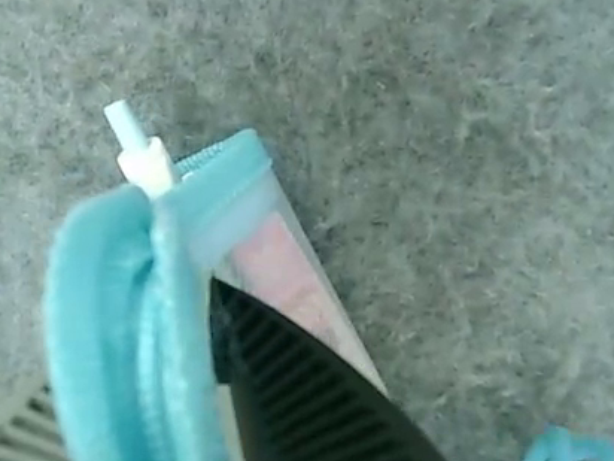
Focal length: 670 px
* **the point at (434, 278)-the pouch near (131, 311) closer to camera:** The pouch near (131, 311)
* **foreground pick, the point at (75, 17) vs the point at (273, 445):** The point at (273, 445)
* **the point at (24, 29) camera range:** 146 millimeters
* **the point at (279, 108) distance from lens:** 161 millimeters
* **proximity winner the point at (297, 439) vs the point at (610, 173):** The point at (297, 439)
